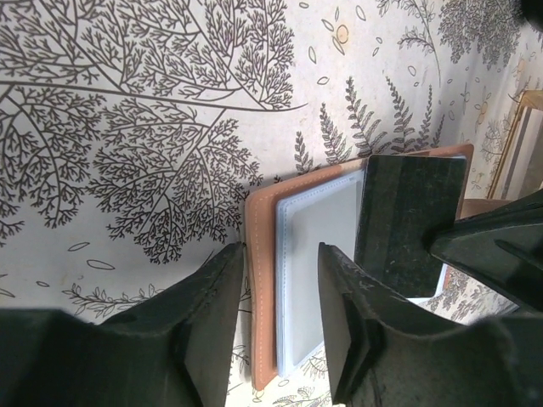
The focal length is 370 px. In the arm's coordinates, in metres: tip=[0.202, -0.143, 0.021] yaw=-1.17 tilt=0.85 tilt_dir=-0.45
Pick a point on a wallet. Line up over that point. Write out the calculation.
Wallet: at (318, 215)
Spot straight below the gripper: (268, 245)
Offset right in the picture ≈ 0.029 m
Offset up in the picture ≈ 0.006 m
Picture right, in the arm's axes = (cos(yaw), sin(yaw)) = (cos(-1.17), sin(-1.17)) = (0.390, -0.921)
Picture up, in the arm's axes = (-sin(yaw), cos(yaw)) = (0.921, 0.390)
Move = offset right × picture right + offset up × picture up = 0.029 × (0.390, -0.921) + 0.006 × (0.921, 0.390) = (0.017, -0.024) m
Target = tip + move = (0.202, -0.143) + (0.017, -0.024) = (0.219, -0.167) m
Distance to move = √(0.017² + (-0.024)²) = 0.029 m
Already lined up (within 0.02 m)? 0.029 ≥ 0.02, so no
